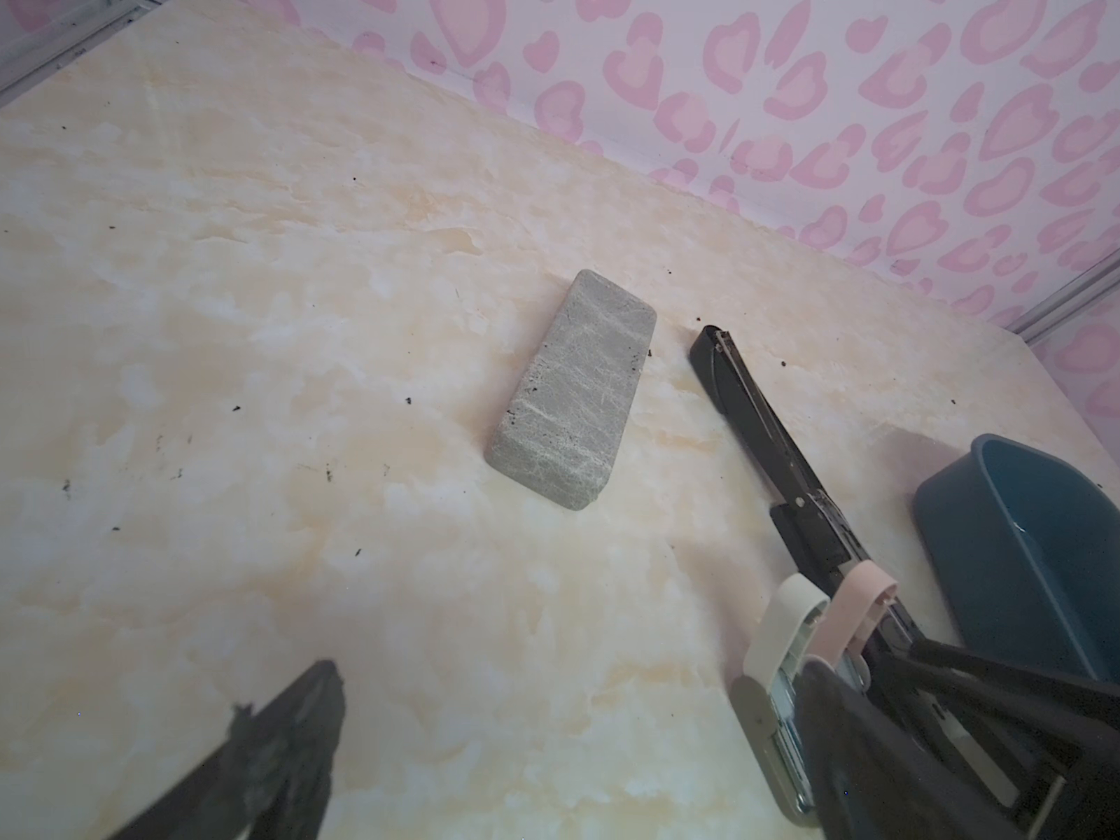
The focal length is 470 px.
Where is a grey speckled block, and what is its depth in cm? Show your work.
Pixel: (561, 430)
Endpoints: (530, 364), (628, 414)
Size in the image = √((628 − 530)² + (414 − 364)²) = 110 px
Physical size ≈ 6.3 cm
Distance = focal length × physical size ÷ size in the image = 470 × 6.3 ÷ 110 = 26.9 cm
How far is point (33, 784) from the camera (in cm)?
14.6
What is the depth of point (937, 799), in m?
0.060
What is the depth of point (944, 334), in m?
0.616
